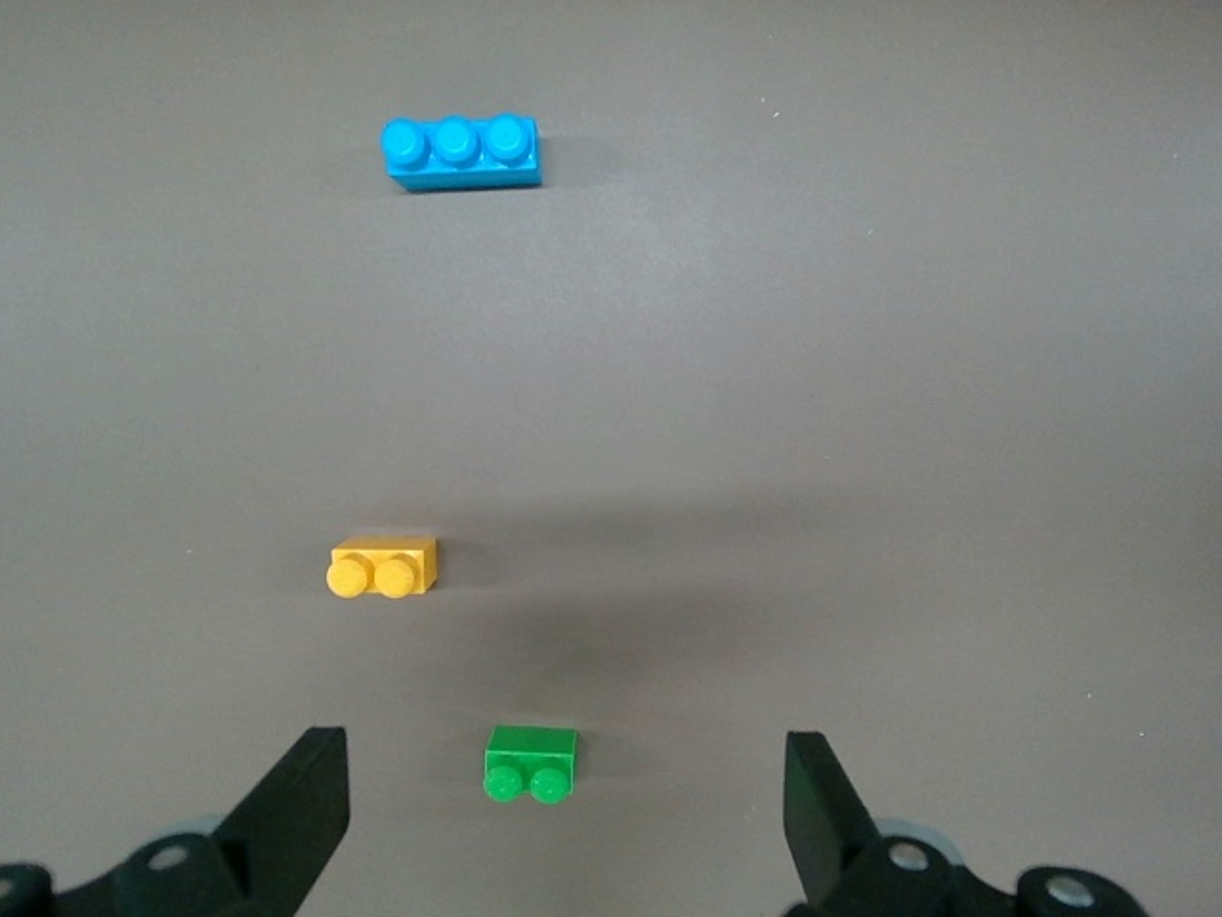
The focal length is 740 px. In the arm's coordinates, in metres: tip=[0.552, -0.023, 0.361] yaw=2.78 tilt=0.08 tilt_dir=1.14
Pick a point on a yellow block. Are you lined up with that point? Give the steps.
Yellow block: at (386, 566)
Spot straight below the gripper: (605, 467)
Error right in the image ≈ -0.142 m
Error up in the image ≈ -0.052 m
Image right, in the arm's axes = (cos(yaw), sin(yaw)) = (cos(2.78), sin(2.78)) = (-0.935, 0.354)
Image up, in the arm's axes = (-sin(yaw), cos(yaw)) = (-0.354, -0.935)
Move = error right × image right + error up × image up = -0.142 × (-0.935, 0.354) + (-0.052) × (-0.354, -0.935) = (0.151, -0.002) m
Target = tip + move = (0.552, -0.023) + (0.151, -0.002) = (0.703, -0.025) m
Length of the move = √(0.151² + (-0.002)²) = 0.151 m
Lined up (within 0.02 m)? 0.151 ≥ 0.02, so no
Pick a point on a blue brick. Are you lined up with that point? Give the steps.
Blue brick: at (464, 149)
Spot straight below the gripper: (605, 467)
Error right in the image ≈ -0.081 m
Error up in the image ≈ 0.206 m
Image right, in the arm's axes = (cos(yaw), sin(yaw)) = (cos(2.78), sin(2.78)) = (-0.935, 0.354)
Image up, in the arm's axes = (-sin(yaw), cos(yaw)) = (-0.354, -0.935)
Move = error right × image right + error up × image up = -0.081 × (-0.935, 0.354) + 0.206 × (-0.354, -0.935) = (0.003, -0.221) m
Target = tip + move = (0.552, -0.023) + (0.003, -0.221) = (0.555, -0.244) m
Length of the move = √(0.003² + (-0.221)²) = 0.221 m
Lined up (within 0.02 m)? 0.221 ≥ 0.02, so no
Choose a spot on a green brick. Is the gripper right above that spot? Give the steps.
Green brick: at (529, 761)
Spot straight below the gripper: (605, 467)
Error right in the image ≈ -0.056 m
Error up in the image ≈ -0.200 m
Image right, in the arm's axes = (cos(yaw), sin(yaw)) = (cos(2.78), sin(2.78)) = (-0.935, 0.354)
Image up, in the arm's axes = (-sin(yaw), cos(yaw)) = (-0.354, -0.935)
Move = error right × image right + error up × image up = -0.056 × (-0.935, 0.354) + (-0.200) × (-0.354, -0.935) = (0.123, 0.167) m
Target = tip + move = (0.552, -0.023) + (0.123, 0.167) = (0.675, 0.144) m
Length of the move = √(0.123² + 0.167²) = 0.207 m
Lined up (within 0.02 m)? 0.207 ≥ 0.02, so no
